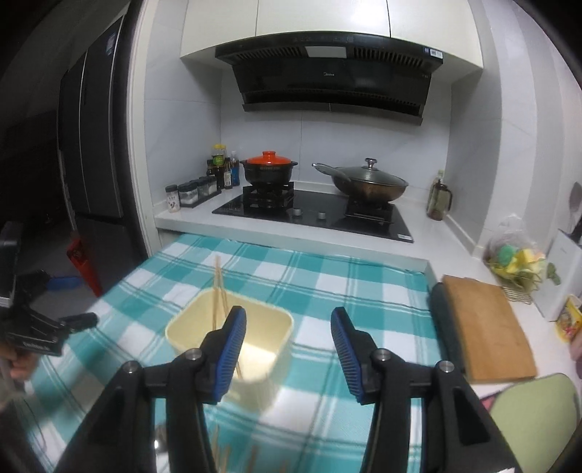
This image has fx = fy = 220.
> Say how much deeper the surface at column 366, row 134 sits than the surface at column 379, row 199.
The additional distance from the camera to the surface at column 366, row 134, beyond the surface at column 379, row 199, is 197 mm.
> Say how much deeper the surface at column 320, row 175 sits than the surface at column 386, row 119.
The additional distance from the camera to the surface at column 320, row 175, beyond the surface at column 386, row 119, is 249 mm.
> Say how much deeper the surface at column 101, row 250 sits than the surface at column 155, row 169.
The additional distance from the camera to the surface at column 101, row 250, beyond the surface at column 155, row 169, is 262 mm.
